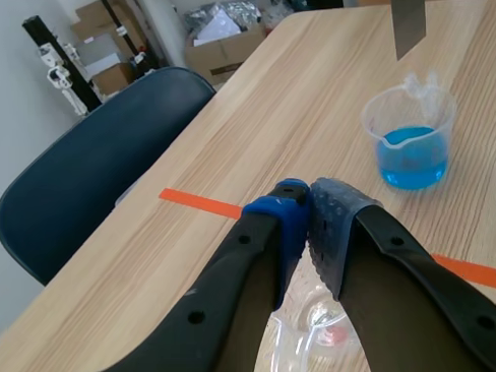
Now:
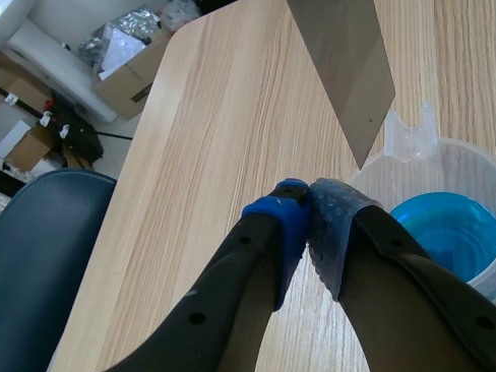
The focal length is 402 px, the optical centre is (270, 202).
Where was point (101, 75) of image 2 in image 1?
[194, 42]
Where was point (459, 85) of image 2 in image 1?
[463, 90]
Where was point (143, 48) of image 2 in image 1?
[238, 33]
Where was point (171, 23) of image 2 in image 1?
[269, 22]
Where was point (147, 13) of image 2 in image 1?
[253, 7]
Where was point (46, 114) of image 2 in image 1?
[141, 54]
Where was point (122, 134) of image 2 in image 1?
hidden
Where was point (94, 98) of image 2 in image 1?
[180, 58]
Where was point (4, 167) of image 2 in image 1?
[90, 83]
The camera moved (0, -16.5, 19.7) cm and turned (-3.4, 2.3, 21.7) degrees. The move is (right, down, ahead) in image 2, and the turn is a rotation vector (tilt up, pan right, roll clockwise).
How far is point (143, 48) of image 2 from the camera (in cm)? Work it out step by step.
Same point in image 1: (238, 33)
Lens distortion: small
Without the rotation = (238, 33) rotated by (3.4, -2.3, -21.7) degrees = (154, 31)
Parallax in y = 31 − 48 = -17 px
Pixels from centre = 31 − 202 = -171 px
Depth = (focal length × move down − pixels from centre × move ahead) ÷ parallax = (402 × (-16.5) − (-171) × 19.7) ÷ (-17) = (-6633 − (-3368.7)) ÷ (-17) = -3264.3 ÷ (-17) = 192.0 cm
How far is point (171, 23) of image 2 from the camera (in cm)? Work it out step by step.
Same point in image 1: (269, 22)
Lens distortion: small
Without the rotation = (269, 22) rotated by (3.4, -2.3, -21.7) degrees = (180, 9)
Parallax in y = 9 − 23 = -14 px
Pixels from centre = 9 − 202 = -193 px
Depth = (focal length × move down − pixels from centre × move ahead) ÷ parallax = (402 × (-16.5) − (-193) × 19.7) ÷ (-14) = (-6633 − (-3802.1)) ÷ (-14) = -2830.9 ÷ (-14) = 202.2 cm
